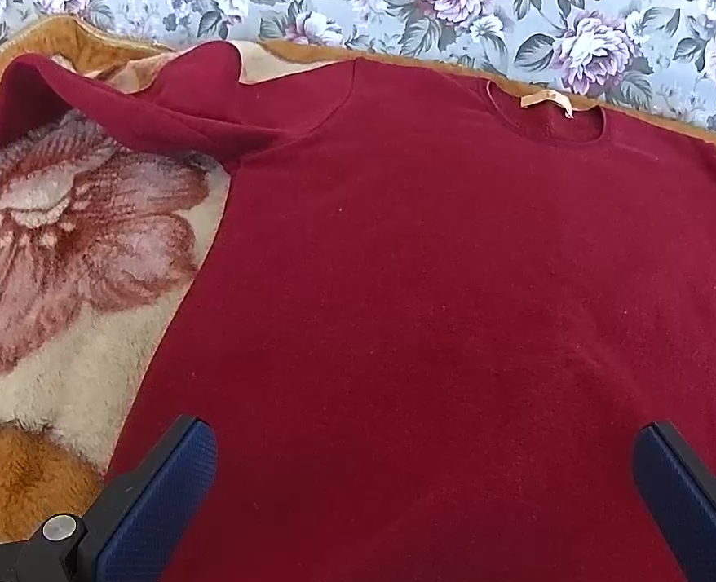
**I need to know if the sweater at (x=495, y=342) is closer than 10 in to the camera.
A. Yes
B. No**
A.

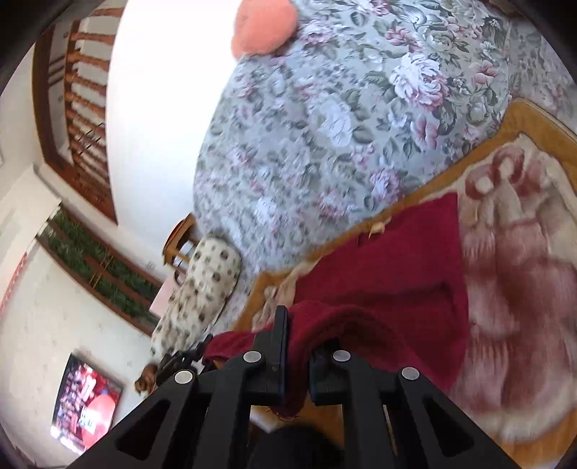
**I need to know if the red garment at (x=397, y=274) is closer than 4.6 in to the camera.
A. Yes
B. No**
B.

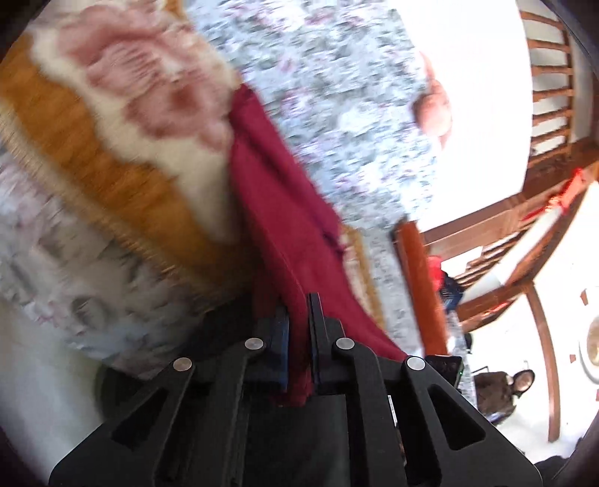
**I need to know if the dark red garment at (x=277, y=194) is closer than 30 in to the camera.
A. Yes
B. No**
A.

